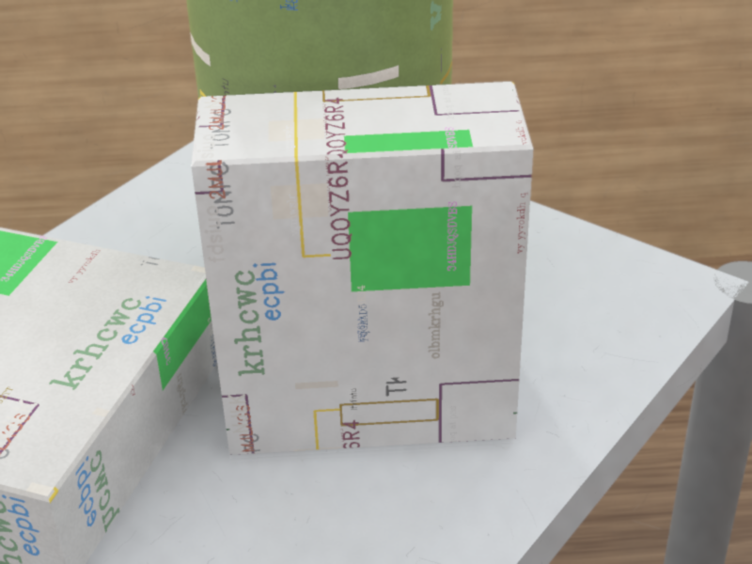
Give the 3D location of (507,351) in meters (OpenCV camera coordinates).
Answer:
(0.030, 0.016, 0.294)

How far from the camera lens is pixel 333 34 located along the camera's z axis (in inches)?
11.33

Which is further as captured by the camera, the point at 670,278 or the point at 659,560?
the point at 659,560

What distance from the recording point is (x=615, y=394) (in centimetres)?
32.4

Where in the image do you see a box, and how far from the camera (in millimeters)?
[365, 263], 276 millimeters

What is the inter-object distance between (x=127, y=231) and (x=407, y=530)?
14.6cm

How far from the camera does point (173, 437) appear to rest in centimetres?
31.6

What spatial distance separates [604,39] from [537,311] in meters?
0.532

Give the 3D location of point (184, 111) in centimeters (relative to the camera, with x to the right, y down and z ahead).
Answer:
(-12.9, -11.5, 85.5)

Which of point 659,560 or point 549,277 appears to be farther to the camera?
point 659,560

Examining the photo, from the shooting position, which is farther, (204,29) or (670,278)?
(670,278)

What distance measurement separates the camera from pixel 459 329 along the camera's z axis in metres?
0.289

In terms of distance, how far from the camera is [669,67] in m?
0.860

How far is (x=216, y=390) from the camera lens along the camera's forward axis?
12.96 inches

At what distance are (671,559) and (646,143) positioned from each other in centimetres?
51.5

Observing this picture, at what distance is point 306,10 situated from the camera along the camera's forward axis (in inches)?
11.18

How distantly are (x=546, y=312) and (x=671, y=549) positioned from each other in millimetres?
121

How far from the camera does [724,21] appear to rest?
842 mm
